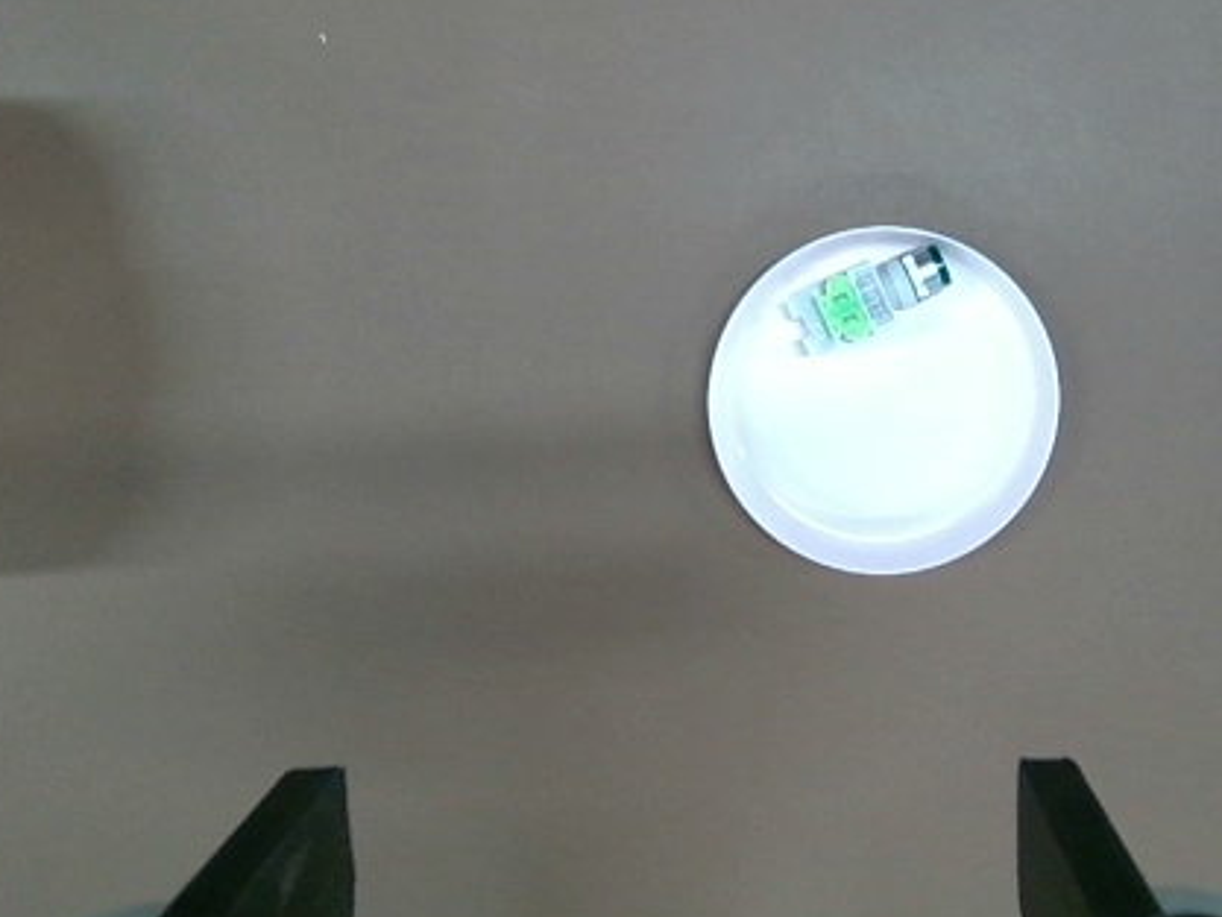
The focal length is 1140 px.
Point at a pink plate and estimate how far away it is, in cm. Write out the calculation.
Pixel: (886, 517)
Edges: (707, 401), (1059, 401)
Apparent size = 1059 - 707 = 352 px
True size ~ 18.6 cm
Depth = focal length * true size / apparent size = 1140 * 18.6 / 352 = 60.2 cm
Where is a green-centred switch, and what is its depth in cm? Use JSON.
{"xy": [863, 303], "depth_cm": 57.9}
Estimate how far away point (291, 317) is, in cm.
61.3
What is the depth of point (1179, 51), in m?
0.593
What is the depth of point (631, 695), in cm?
63.1
